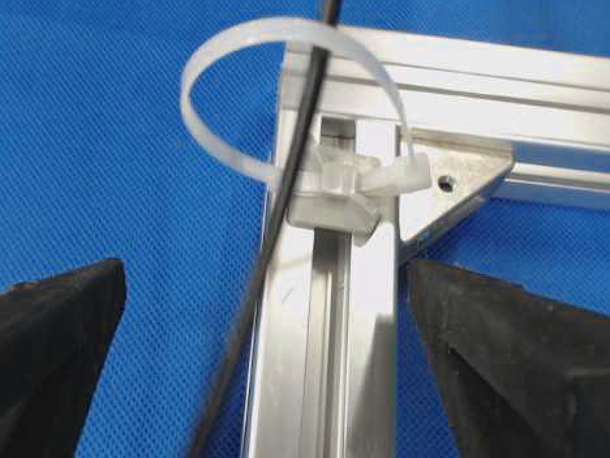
Tell me if the spot at <438, 398> is nearer to the camera than 0.4 m.
=> Yes
How far into the scene is the spot at <91, 38>, counting from the camera?
=> 0.235 m
Nearer to camera: the spot at <5, 192>, or the spot at <301, 362>?
=> The spot at <301, 362>
Of the two, the spot at <463, 171> and the spot at <385, 401>, which is closest to the camera?
=> The spot at <385, 401>
Give me the direct distance from the spot at <463, 171> to the spot at <91, 38>.
=> 0.110 m
What's the camera's distance to the spot at <50, 99>?
=> 0.224 m
